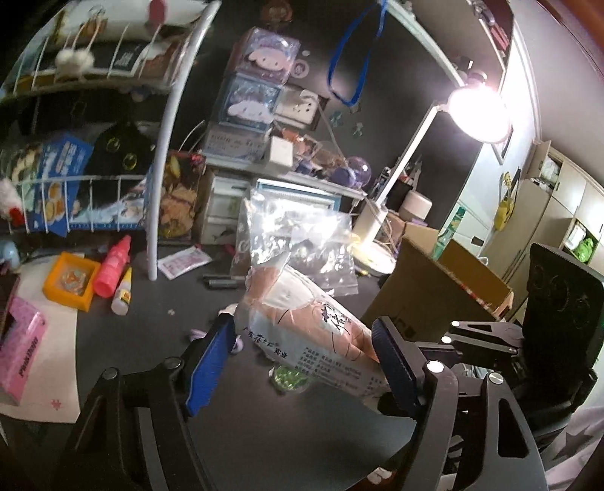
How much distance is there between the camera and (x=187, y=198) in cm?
32.7

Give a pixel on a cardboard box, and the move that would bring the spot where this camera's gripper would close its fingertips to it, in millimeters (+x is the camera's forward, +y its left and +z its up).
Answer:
[434, 287], offset (105, -154, 0)

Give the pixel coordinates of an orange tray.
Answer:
(70,280)

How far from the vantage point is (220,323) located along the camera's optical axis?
0.104 m

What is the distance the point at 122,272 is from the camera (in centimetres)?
25.1

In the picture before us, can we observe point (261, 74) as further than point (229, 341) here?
Yes

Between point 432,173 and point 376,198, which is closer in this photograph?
point 376,198

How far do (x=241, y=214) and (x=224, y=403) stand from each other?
0.257 metres

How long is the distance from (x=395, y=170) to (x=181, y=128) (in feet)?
1.611

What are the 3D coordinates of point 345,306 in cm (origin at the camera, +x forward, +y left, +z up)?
(38.9, -7.7, -8.5)

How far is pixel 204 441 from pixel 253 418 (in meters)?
0.056

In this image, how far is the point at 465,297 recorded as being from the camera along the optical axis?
195 mm

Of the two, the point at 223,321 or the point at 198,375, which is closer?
the point at 198,375

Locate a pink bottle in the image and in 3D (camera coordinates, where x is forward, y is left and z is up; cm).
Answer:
(111, 266), at (22.2, 23.9, -1.2)

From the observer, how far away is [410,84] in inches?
20.54

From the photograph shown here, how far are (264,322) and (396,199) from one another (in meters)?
0.718

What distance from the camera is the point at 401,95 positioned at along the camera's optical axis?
0.542 meters

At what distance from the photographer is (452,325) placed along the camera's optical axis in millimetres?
158

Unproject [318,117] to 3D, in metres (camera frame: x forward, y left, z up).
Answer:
(0.510, -0.045, 0.353)

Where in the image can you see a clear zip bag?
(298, 242)

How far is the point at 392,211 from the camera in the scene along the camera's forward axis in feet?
2.290
